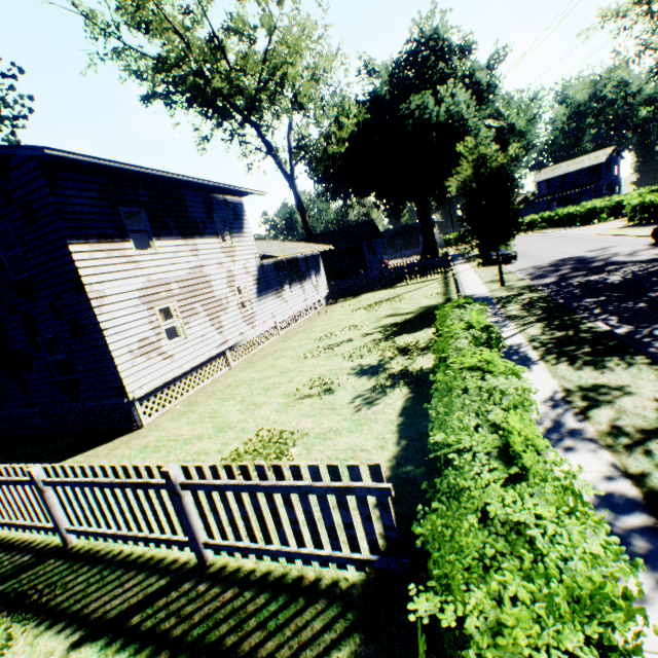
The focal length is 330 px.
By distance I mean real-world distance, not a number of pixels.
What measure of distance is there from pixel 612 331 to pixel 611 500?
662cm

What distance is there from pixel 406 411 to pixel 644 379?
4.61 metres

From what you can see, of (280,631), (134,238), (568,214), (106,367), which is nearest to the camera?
(280,631)

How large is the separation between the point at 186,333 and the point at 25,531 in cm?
749

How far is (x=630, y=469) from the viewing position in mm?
4508

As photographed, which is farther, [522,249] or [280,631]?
[522,249]

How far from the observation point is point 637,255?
57.3 feet

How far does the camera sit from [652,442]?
16.0 ft

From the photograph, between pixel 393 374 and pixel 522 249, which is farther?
pixel 522 249

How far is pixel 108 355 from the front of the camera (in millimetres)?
10180

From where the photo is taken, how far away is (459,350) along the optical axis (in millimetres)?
6297

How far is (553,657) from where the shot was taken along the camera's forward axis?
63.3 inches

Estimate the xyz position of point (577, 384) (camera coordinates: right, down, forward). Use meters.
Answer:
(5.17, 1.15, 6.85)

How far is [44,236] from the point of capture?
379 inches

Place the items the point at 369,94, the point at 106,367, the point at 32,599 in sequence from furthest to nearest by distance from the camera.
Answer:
the point at 369,94 > the point at 106,367 > the point at 32,599

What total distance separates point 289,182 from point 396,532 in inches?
1248

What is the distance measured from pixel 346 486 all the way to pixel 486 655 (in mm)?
2092

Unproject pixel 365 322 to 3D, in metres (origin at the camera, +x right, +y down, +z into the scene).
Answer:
(1.98, -0.36, 17.86)

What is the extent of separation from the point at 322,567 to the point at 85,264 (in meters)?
10.3

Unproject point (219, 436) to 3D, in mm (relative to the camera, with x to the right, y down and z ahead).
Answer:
(-2920, 2865, 8773)

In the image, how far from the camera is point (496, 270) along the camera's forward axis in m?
23.1

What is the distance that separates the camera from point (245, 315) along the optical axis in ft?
55.0

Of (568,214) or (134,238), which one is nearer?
(134,238)
